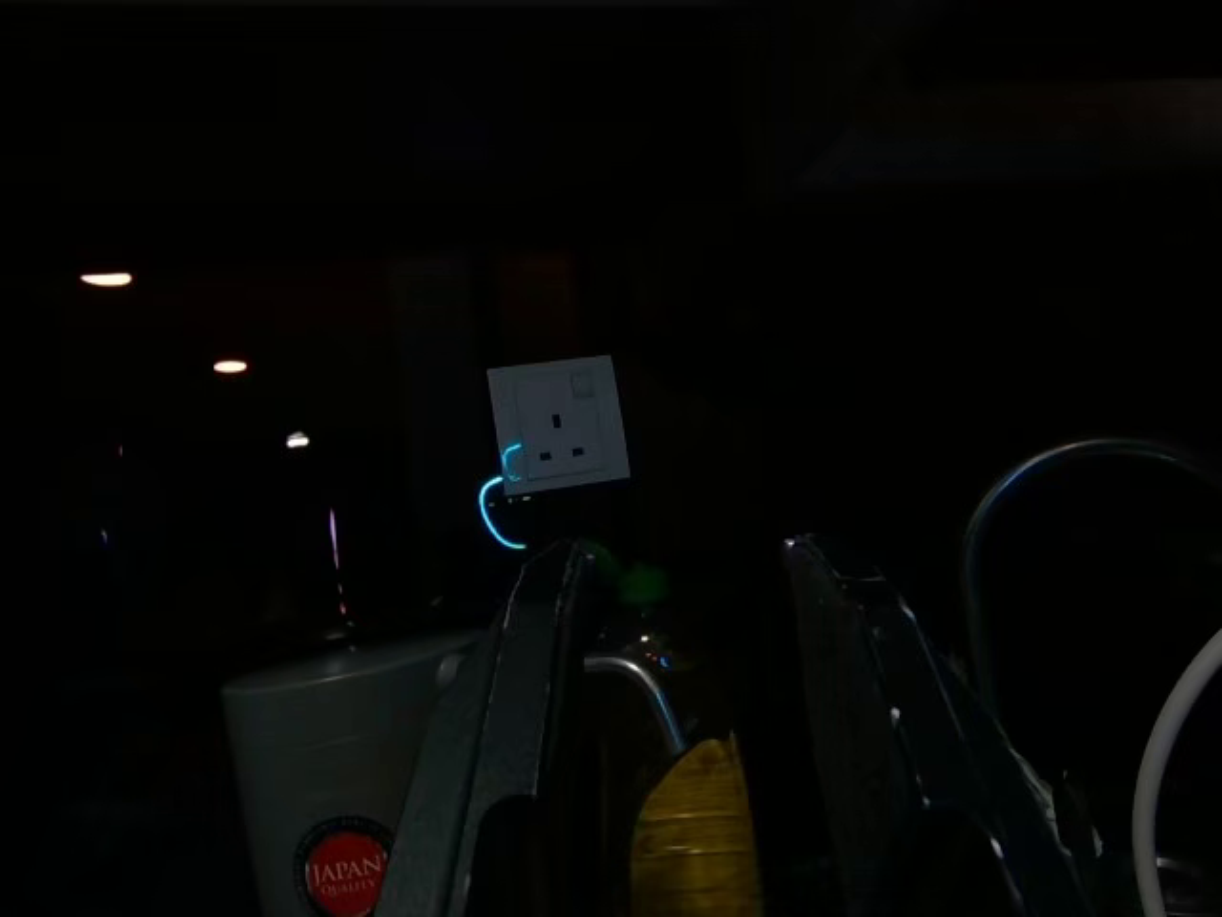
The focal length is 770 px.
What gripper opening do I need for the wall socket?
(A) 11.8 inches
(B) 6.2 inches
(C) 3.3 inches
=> (C)
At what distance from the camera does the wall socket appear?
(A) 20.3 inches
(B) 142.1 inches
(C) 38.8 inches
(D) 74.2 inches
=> (A)
